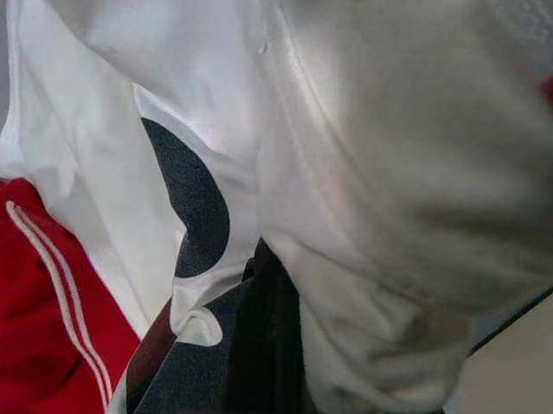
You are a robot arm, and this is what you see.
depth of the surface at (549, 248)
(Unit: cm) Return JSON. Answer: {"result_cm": 8.7}
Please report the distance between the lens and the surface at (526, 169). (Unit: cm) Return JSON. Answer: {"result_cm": 8.1}
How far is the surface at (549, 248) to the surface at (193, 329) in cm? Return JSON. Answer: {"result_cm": 8.8}
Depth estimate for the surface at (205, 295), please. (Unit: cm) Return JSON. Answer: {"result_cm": 9.2}
